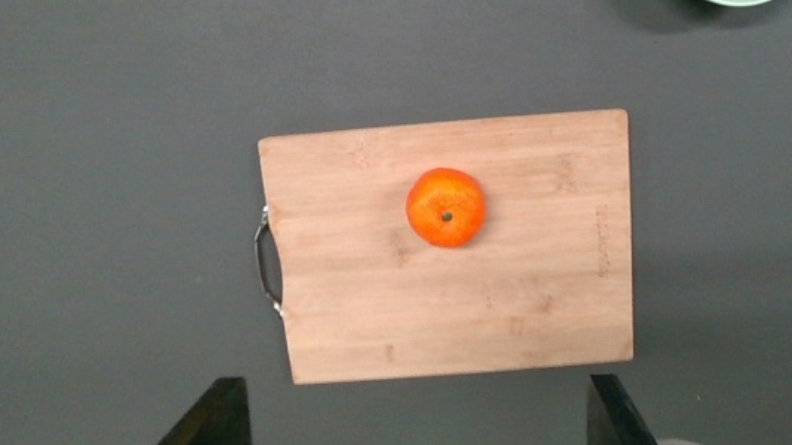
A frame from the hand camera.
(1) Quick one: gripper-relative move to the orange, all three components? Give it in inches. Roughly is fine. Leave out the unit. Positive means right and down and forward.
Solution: (+0, -1, +12)
